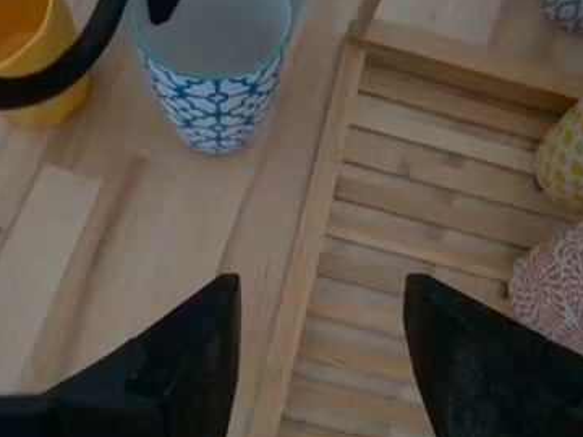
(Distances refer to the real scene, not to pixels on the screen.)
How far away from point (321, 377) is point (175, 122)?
187 mm

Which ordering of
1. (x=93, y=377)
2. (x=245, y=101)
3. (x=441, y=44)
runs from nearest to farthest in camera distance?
(x=93, y=377)
(x=245, y=101)
(x=441, y=44)

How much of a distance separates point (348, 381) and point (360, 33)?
233mm

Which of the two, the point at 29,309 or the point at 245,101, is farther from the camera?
the point at 29,309

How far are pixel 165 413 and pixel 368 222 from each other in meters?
0.31

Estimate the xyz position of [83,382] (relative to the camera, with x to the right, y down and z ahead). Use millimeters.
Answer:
(-25, 20, 63)

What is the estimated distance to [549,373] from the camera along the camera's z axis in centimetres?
6.6

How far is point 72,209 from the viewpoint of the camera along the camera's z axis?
347mm

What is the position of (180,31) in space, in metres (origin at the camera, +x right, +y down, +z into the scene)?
(-0.059, -0.099, 0.274)

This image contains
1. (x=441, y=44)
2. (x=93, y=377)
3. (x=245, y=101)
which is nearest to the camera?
(x=93, y=377)

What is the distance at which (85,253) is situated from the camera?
1.124ft

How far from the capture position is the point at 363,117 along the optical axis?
37.5cm

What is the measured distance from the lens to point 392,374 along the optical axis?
0.34 metres

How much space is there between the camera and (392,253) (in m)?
0.36

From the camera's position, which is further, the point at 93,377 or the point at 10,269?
the point at 10,269

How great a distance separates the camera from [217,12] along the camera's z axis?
27.6 centimetres

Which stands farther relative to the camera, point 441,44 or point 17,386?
point 441,44

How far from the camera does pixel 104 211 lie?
349 mm

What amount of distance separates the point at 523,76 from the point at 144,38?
25.8 cm

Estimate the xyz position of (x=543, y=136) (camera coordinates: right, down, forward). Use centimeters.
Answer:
(18.5, -6.0, 38.7)

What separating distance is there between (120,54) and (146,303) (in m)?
0.18

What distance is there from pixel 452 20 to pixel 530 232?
6.71 inches

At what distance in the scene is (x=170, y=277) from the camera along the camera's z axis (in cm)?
34.5
